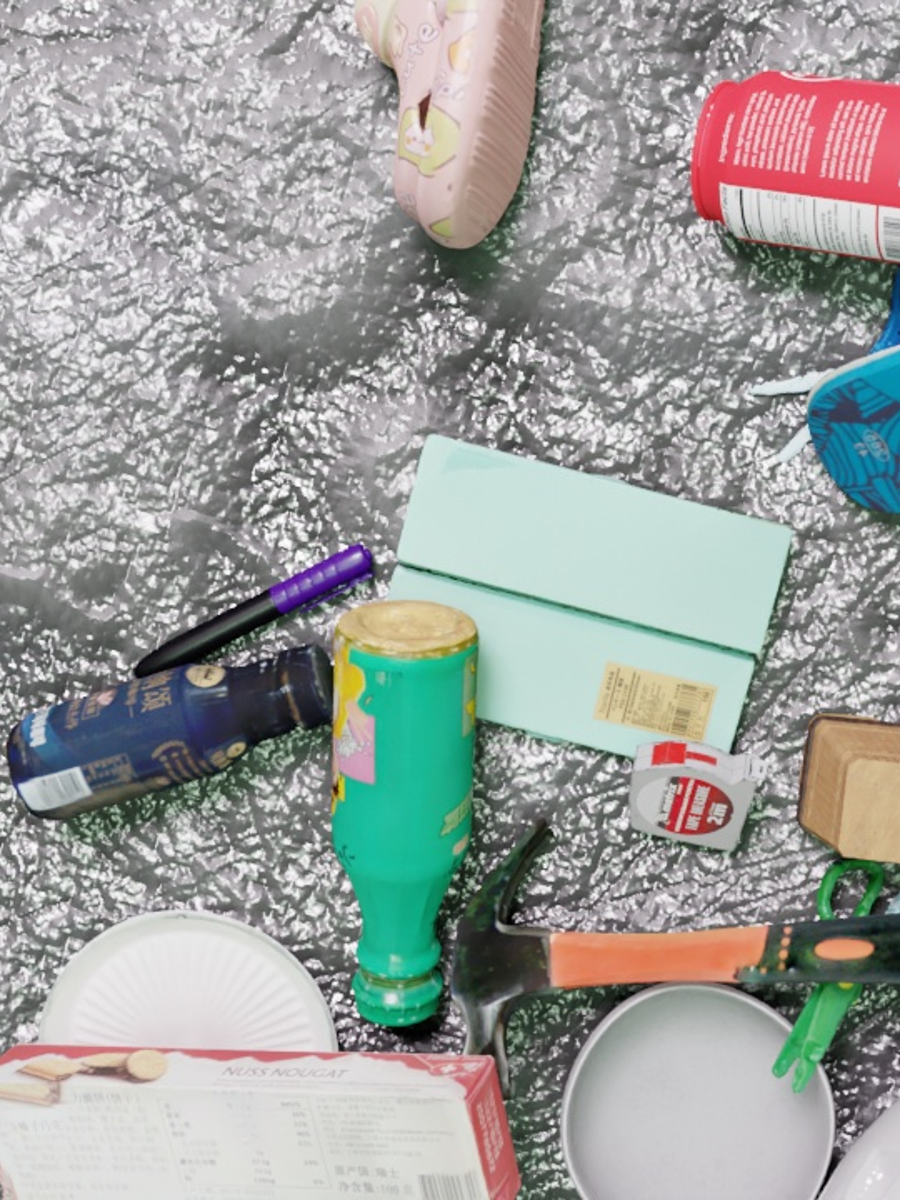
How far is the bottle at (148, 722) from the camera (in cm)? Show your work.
Endpoints: (9, 776), (332, 678)
Actual size ≈ 16.5 cm
Size in the image = sqrt((332 - 9)^2 + (776 - 678)^2) = 338 px
Focal length ≈ 1530 px
Distance = focal length * actual size / size in the image = 1530 * 16.5 / 338 = 74.7 cm
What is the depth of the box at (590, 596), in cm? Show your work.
Endpoints: (398, 542), (765, 644)
Actual size ≈ 18.8 cm
Size in the image = sqrt((765 - 398)^2 + (644 - 542)^2) = 381 px
Distance = focal length * actual size / size in the image = 1530 * 18.8 / 381 = 75.5 cm
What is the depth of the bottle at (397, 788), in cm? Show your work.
Endpoints: (408, 600), (394, 1027)
Actual size ≈ 20.7 cm
Size in the image = sqrt((408 - 394)^2 + (1027 - 600)^2) = 427 px
Distance = focal length * actual size / size in the image = 1530 * 20.7 / 427 = 74.2 cm
